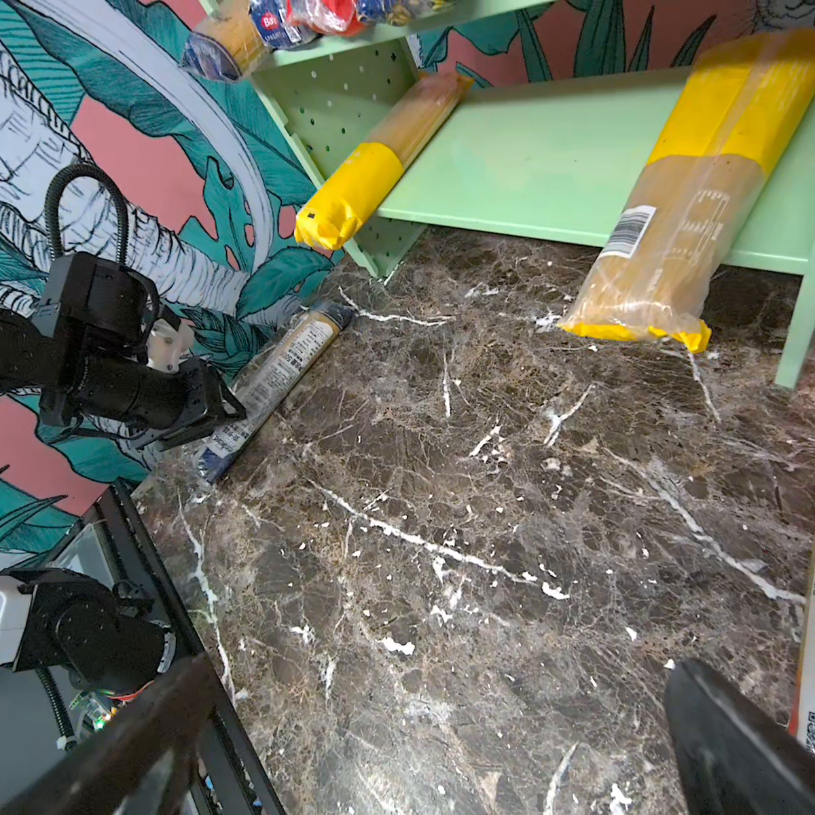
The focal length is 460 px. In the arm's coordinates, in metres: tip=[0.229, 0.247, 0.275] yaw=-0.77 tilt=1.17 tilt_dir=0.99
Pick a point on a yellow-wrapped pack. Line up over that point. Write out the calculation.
Yellow-wrapped pack: at (751, 86)
Spot straight below the gripper: (600, 761)
Error right in the image: about 0.193 m
Error up in the image: about 0.334 m
Image right, in the arm's axes = (cos(yaw), sin(yaw)) = (cos(-0.77), sin(-0.77)) = (0.718, -0.696)
Image up, in the arm's axes = (-sin(yaw), cos(yaw)) = (0.696, 0.718)
Move = error right * image right + error up * image up = 0.193 * (0.718, -0.696) + 0.334 * (0.696, 0.718) = (0.371, 0.105) m
Target = tip + move = (0.229, 0.247) + (0.371, 0.105) = (0.600, 0.352) m
Length of the move = sqrt(0.371^2 + 0.105^2) = 0.386 m
Lined up already (within 0.02 m)? 0.386 >= 0.02, so no
